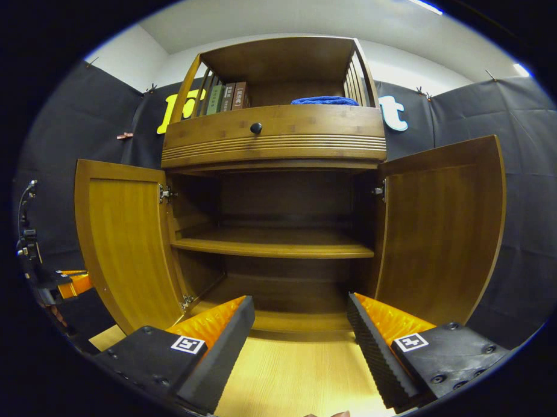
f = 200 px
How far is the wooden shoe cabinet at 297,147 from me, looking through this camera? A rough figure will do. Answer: Roughly 38 cm.
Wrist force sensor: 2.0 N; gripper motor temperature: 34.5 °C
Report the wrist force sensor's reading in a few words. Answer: 2.0 N
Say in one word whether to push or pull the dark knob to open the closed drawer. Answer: Pull
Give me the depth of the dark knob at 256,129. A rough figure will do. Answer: Roughly 38 cm.
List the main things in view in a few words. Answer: Cabinet, books, blue cloth, gripper fingers, letters
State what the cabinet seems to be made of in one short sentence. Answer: The cabinet seems to be made of wood.
